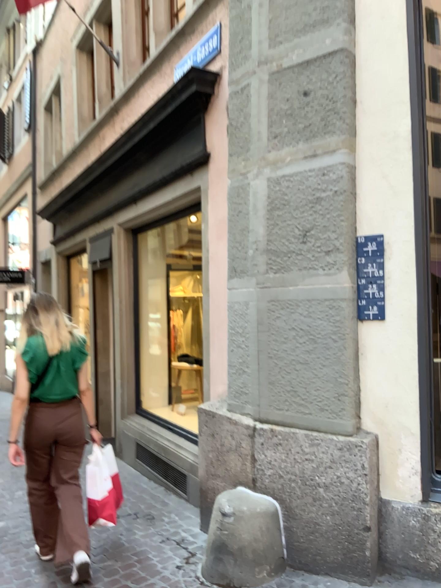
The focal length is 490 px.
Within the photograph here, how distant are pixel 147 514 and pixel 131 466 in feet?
4.36

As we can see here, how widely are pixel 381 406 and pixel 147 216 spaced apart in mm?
2923

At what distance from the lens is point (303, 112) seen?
2.74 metres

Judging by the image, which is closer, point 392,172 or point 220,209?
point 392,172

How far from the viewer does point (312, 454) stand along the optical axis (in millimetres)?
2609

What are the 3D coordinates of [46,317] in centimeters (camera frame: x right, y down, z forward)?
(-103, 15, 290)

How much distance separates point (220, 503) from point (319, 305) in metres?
1.19

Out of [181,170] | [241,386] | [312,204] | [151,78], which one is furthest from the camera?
[151,78]

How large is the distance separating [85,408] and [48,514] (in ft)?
2.07

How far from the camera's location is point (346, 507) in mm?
2520

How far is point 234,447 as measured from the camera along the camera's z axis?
297cm

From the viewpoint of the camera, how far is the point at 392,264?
256 cm

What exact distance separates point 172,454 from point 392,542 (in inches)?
83.3

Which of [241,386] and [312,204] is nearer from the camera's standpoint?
[312,204]

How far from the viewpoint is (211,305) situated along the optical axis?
3.41 meters

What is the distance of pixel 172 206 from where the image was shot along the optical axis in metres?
4.30

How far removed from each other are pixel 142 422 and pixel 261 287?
259 centimetres

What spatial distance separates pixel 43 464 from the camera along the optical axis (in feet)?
9.49

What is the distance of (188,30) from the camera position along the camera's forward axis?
12.7 ft

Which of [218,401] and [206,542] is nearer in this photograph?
[206,542]

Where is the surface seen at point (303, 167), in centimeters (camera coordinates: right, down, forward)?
(45, -69, 273)

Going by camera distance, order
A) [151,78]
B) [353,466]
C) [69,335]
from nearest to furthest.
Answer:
1. [353,466]
2. [69,335]
3. [151,78]

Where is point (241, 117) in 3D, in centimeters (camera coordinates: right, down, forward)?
(12, -109, 308)
